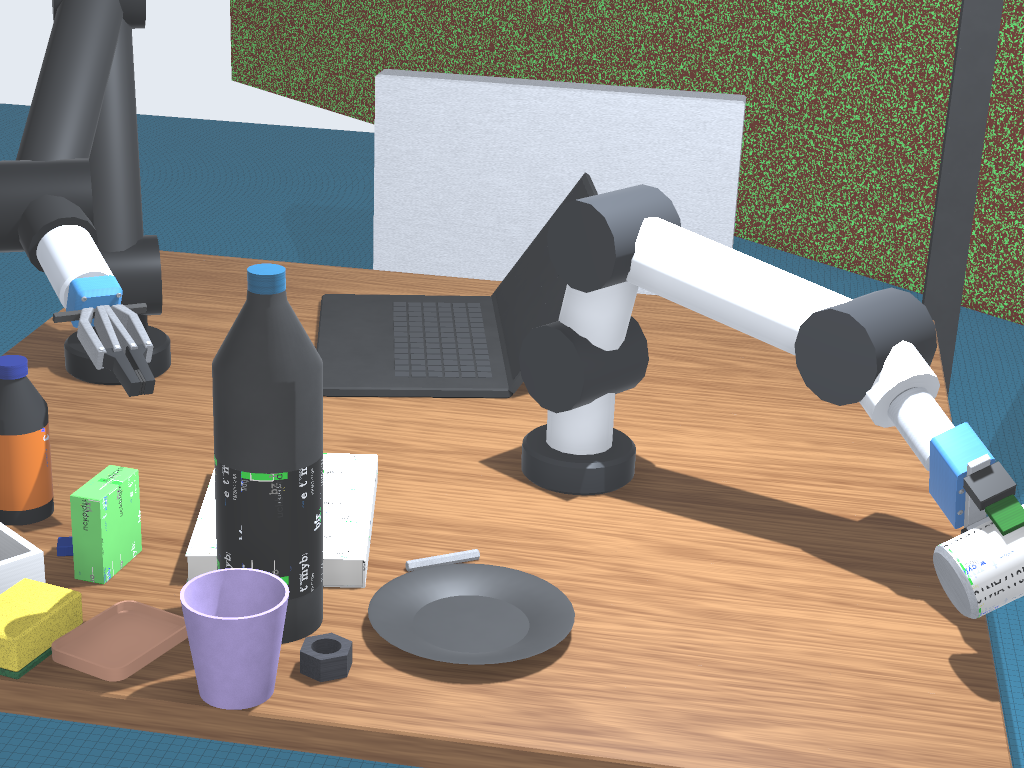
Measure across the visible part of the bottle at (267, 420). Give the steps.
Real span ≈ 25.0 cm
Endpoints: (267, 264), (267, 571)
Span in pixels = 571 - 264 = 307 px
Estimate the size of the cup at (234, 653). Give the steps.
Real span ≈ 11.1 cm
Endpoints: (234, 568), (234, 709)
Span in pixels = 709 - 568 = 141 px
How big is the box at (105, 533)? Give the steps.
Real span ≈ 9.6 cm
Endpoints: (103, 470), (108, 579)
Span in pixels = sqrt((108 - 103)^2 + (579 - 470)^2) = 109 px
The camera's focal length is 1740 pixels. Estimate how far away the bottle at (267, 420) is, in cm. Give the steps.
Depth = focal length * real span / span in pixels = 1740 * 25.0 / 307 = 141.7 cm
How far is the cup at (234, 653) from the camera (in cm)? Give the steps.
Depth = focal length * real span / span in pixels = 1740 * 11.1 / 141 = 137.0 cm
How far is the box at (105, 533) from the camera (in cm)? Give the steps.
Depth = focal length * real span / span in pixels = 1740 * 9.6 / 109 = 153.2 cm
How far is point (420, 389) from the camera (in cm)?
195.2
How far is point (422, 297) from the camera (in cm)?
224.9
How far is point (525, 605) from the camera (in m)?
1.501
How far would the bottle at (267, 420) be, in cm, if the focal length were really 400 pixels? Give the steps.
Depth = focal length * real span / span in pixels = 400 * 25.0 / 307 = 32.6 cm
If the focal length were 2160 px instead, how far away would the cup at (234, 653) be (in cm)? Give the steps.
Depth = focal length * real span / span in pixels = 2160 * 11.1 / 141 = 170.0 cm
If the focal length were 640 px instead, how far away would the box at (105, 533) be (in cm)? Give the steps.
Depth = focal length * real span / span in pixels = 640 * 9.6 / 109 = 56.4 cm
